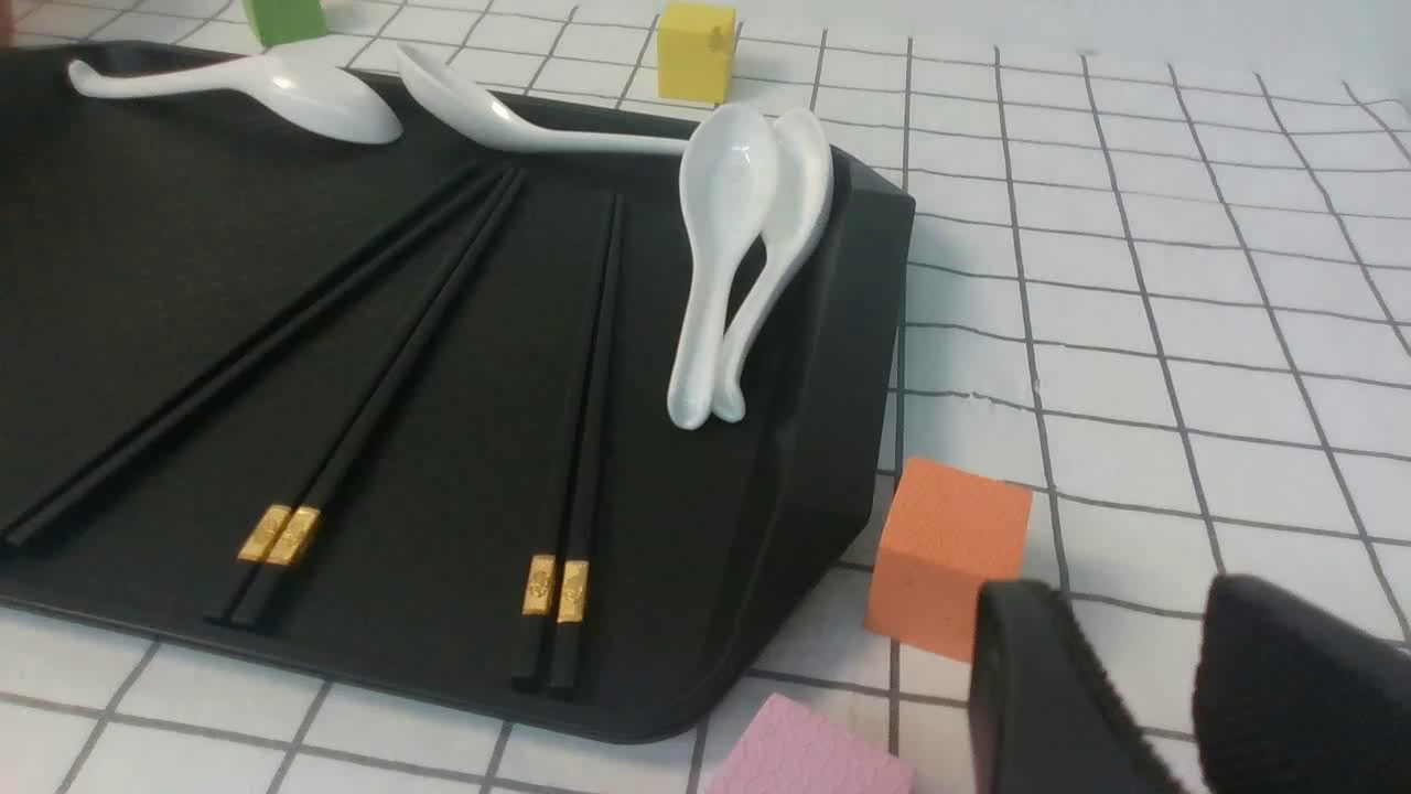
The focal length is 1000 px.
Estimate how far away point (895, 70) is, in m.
0.606
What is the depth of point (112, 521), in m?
0.316
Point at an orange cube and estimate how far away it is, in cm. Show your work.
Position in the image: (949, 547)
Opposite edges: (924, 649), (972, 473)
Size in pixels = √((972 − 924)² + (649 − 473)²) = 182 px
True size ≈ 5.3 cm
Depth = focal length × true size ÷ size in pixels = 1000 × 5.3 ÷ 182 = 29.1 cm
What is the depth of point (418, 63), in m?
0.482
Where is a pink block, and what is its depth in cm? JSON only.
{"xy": [816, 755], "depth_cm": 23.1}
